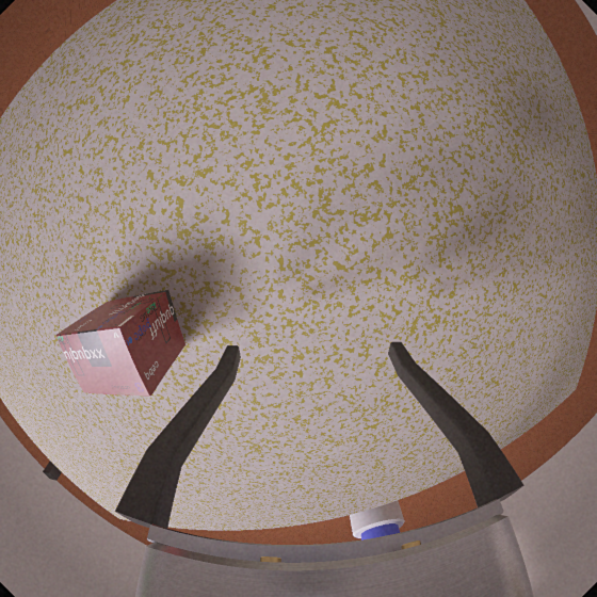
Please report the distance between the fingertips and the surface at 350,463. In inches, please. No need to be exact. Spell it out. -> Seven inches
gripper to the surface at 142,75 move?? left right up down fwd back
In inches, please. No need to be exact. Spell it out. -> Left by five inches, up by seven inches and forward by three inches
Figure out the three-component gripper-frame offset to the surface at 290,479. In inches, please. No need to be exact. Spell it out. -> Left by one inch, down by eight inches and forward by zero inches
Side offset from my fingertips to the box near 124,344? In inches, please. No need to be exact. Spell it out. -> Left by four inches
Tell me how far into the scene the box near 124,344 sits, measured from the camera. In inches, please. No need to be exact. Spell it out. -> Four inches
